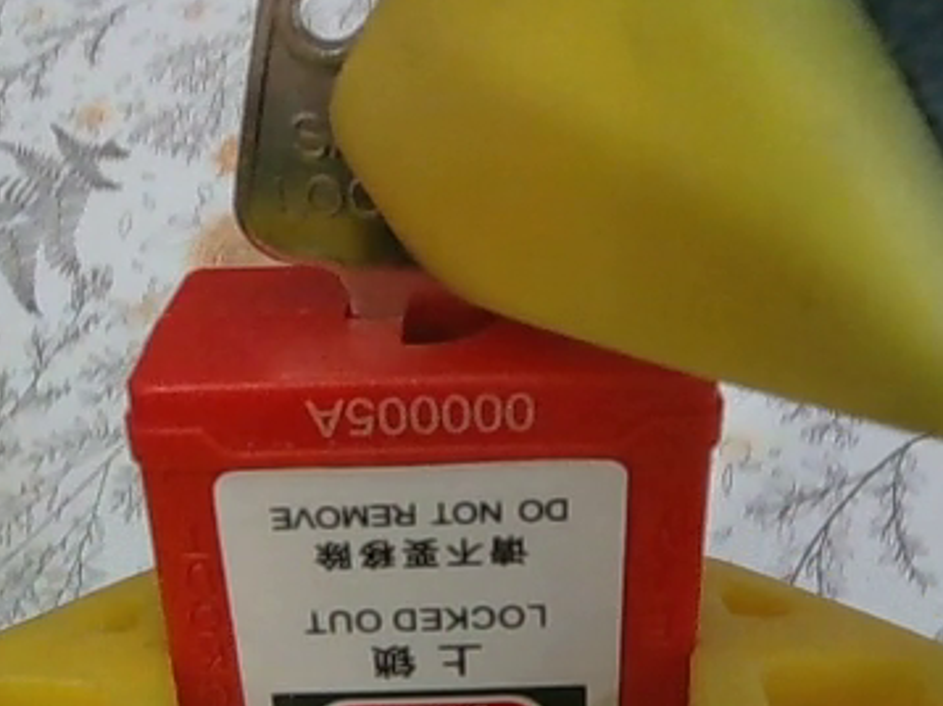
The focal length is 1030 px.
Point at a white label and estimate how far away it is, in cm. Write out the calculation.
Position in the image: (420, 596)
Opposite edges: (238, 637), (620, 628)
Span in pixels = sqrt((620 - 238)^2 + (637 - 628)^2) = 382 px
Actual span: about 2.6 cm
Depth = focal length * actual span / span in pixels = 1030 * 2.6 / 382 = 7.0 cm
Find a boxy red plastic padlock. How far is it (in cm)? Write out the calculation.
Position in the image: (420, 480)
Opposite edges: (156, 569), (701, 569)
Span in pixels = 701 - 156 = 545 px
Actual span: about 3.7 cm
Depth = focal length * actual span / span in pixels = 1030 * 3.7 / 545 = 7.0 cm
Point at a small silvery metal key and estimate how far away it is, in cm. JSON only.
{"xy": [304, 148], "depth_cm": 6.8}
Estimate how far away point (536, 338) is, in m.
0.068
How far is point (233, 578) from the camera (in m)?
0.069
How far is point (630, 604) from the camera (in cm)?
7.0
